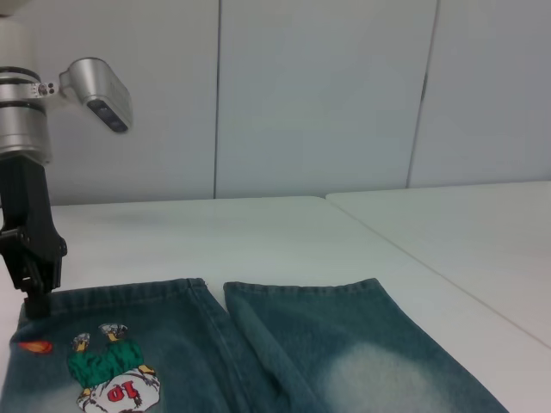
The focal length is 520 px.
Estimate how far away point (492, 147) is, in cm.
104.6
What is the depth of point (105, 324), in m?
0.486
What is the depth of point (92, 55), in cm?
73.9
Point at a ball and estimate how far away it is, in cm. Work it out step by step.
Pixel: (33, 347)
Opposite edges: (20, 347), (52, 347)
Size in pixels = 52 - 20 = 32 px
Real size ≈ 2.6 cm
Depth = focal length × real size / size in pixels = 520 × 2.6 / 32 = 42.2 cm
